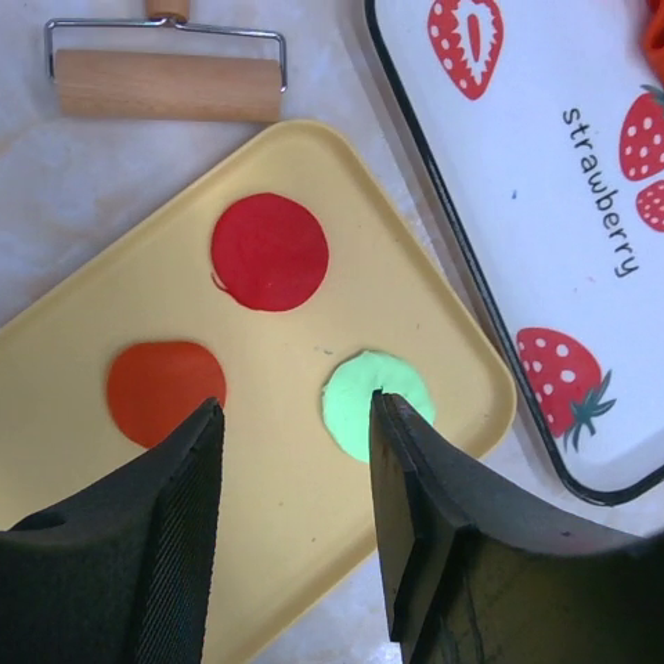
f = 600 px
Side to side, the width of the red disc at 267,231 is about 6.2 cm.
The z-distance from the camera to the red disc at 267,231 is 31.7 cm.
